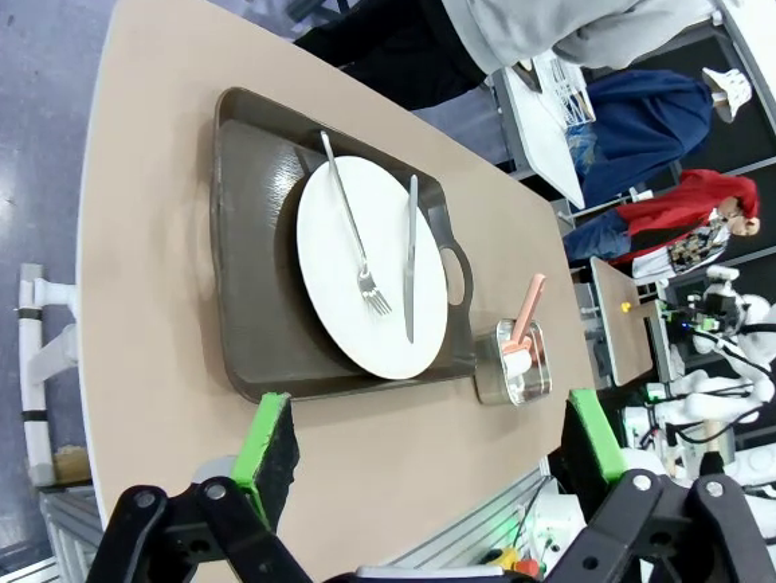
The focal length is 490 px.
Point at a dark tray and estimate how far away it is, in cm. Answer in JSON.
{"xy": [279, 348], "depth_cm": 41.3}
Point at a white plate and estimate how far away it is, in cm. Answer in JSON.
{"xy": [372, 340], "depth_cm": 50.4}
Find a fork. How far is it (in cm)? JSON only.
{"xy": [372, 294], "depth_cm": 52.0}
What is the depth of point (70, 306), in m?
0.956
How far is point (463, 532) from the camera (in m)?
0.804
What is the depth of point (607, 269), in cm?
243.6
